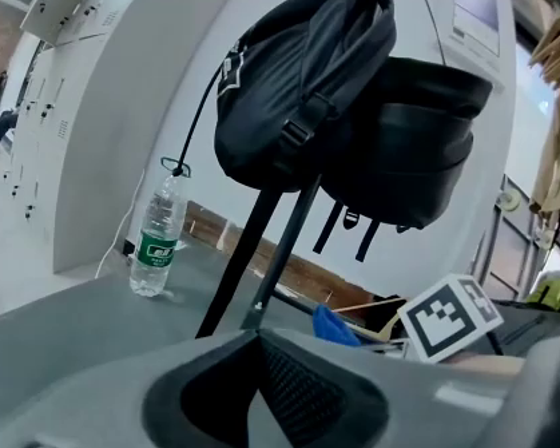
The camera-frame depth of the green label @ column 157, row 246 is 38.3 cm.
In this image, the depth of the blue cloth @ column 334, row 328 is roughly 27.3 cm.
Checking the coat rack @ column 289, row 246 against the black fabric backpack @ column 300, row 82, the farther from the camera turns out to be the coat rack.
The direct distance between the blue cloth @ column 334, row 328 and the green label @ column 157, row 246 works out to 37.8 cm.
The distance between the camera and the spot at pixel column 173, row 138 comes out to 85.3 cm.
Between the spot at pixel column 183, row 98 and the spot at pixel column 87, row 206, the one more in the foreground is the spot at pixel column 87, row 206.
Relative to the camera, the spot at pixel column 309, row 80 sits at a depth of 22.5 cm.
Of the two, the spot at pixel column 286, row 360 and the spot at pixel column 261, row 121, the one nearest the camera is the spot at pixel column 286, row 360.
